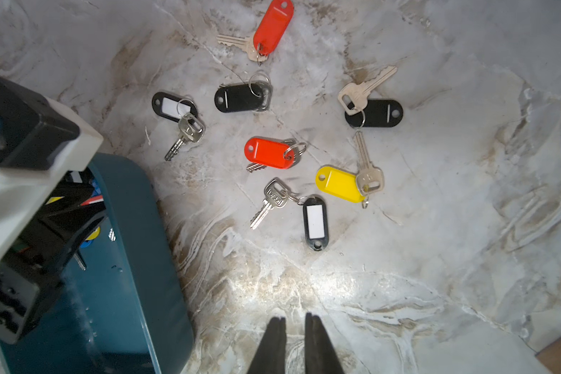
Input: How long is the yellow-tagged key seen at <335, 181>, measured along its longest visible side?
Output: 41 mm
